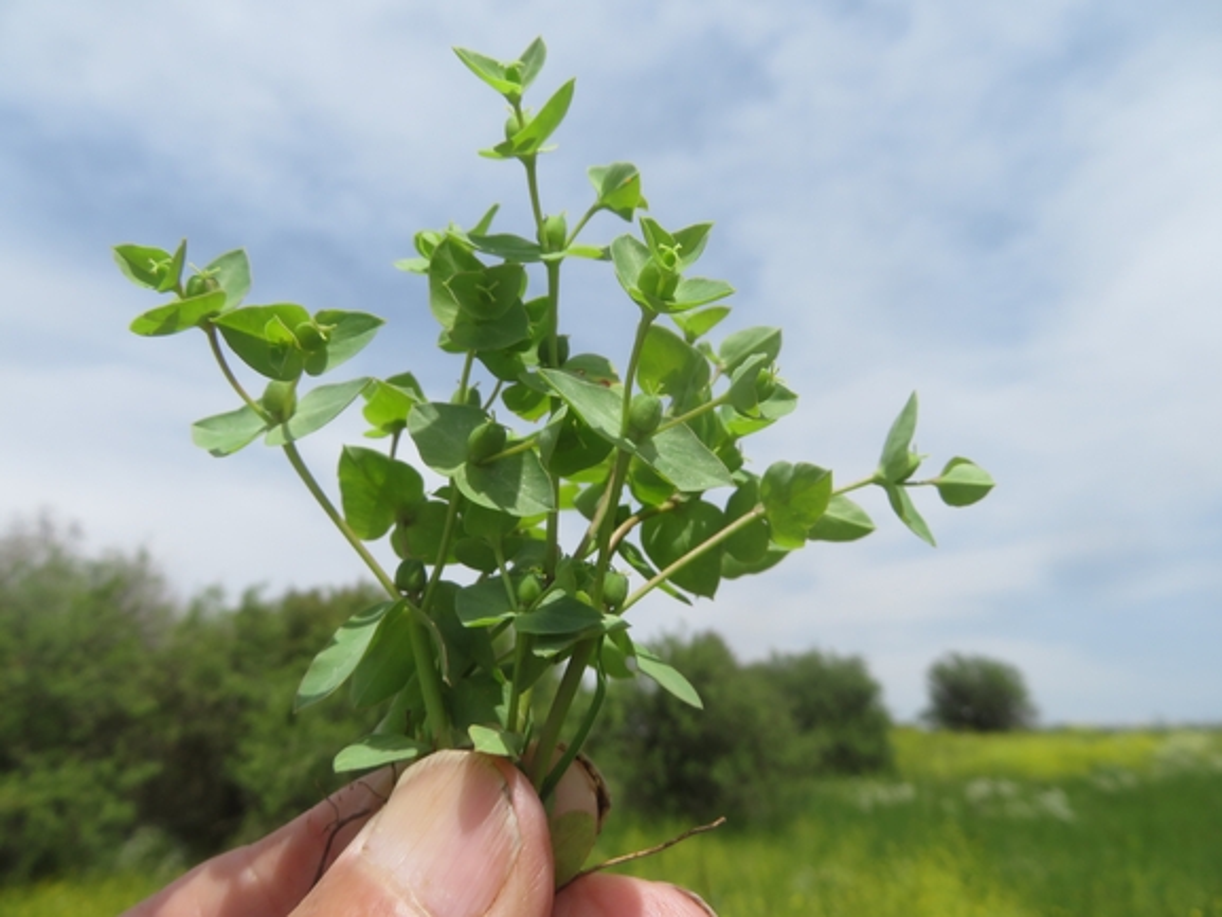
The distance between the camera and the plant branch at column 693, row 555 comes out to 0.10 meters.
The segment joining the plant branch at column 693, row 555 and the green plant at column 528, row 460 has a length of 0.02 meters.
The green plant at column 528, row 460 measures 0.08 meters across.
Taking depth into account, the plant stem at column 337, row 519 and the plant root at column 651, row 850 are 0.05 meters apart.
The distance between the lens and the plant stem at column 337, row 519 is 0.10 meters.
The estimated depth of the plant root at column 651, row 850 from the camera is 0.11 meters.
